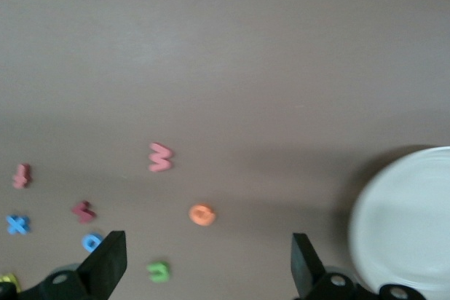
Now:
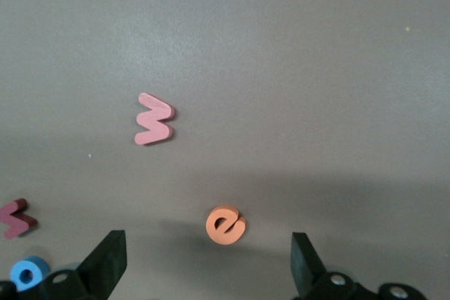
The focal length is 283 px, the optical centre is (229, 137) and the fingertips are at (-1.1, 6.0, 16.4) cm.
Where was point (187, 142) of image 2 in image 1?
[180, 169]
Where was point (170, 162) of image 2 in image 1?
[170, 180]
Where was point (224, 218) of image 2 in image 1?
[203, 211]
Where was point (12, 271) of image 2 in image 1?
[84, 241]
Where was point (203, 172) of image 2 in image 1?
[190, 186]
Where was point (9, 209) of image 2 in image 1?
[78, 206]
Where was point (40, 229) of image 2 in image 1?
[97, 217]
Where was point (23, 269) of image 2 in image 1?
[90, 240]
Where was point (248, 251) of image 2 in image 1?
[218, 229]
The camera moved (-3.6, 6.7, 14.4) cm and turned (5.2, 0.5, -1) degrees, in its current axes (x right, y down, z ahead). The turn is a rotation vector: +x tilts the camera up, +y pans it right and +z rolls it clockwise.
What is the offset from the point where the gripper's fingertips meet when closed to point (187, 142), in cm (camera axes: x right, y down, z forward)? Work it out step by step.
Same point in image 1: (180, 169)
Lens distortion: small
Corrected for the turn = (180, 169) rotated by (-5.2, -0.5, 1) degrees = (176, 195)
Shift in y = 195 - 142 = 53 px
Pixels from centre = 195 - 137 = 58 px
Depth = (focal length × move down - pixels from centre × move ahead) / shift = (283 × 6.7 - 58 × 14.4) / 53 = (1896.1 - 835.2) / 53 = 1060.9 / 53 = 20.0 cm
Right of the camera = (x - centre x) × depth / focal length = (187 - 229) × 20.0 / 283 = -3.0 cm
Down from the camera = (y - centre y) × depth / focal length = (142 - 137) × 20.0 / 283 = 0.4 cm
From the fingertips = (right, down, depth) - fingertips = (-3.0, 0.4, 20.0) - (-1.1, 6.0, 16.4) = (-1.9, -5.6, 3.6) cm
Is that point where the fingertips would close? no
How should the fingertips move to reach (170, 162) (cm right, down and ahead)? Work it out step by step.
Same point in image 1: (170, 180)
Lens distortion: small
Corrected for the turn = (170, 180) rotated by (-5.2, -0.5, 1) degrees = (165, 206)
Shift in y = 206 - 162 = 44 px
Pixels from centre = 206 - 137 = 69 px
Depth = (focal length × move down - pixels from centre × move ahead) / shift = (283 × 6.7 - 69 × 14.4) / 44 = (1896.1 - 993.6) / 44 = 902.5 / 44 = 20.5 cm
Right of the camera = (x - centre x) × depth / focal length = (170 - 229) × 20.5 / 283 = -4.3 cm
Down from the camera = (y - centre y) × depth / focal length = (162 - 137) × 20.5 / 283 = 1.8 cm
From the fingertips = (right, down, depth) - fingertips = (-4.3, 1.8, 20.5) - (-1.1, 6.0, 16.4) = (-3.2, -4.2, 4.1) cm
Is that point where the fingertips would close? no
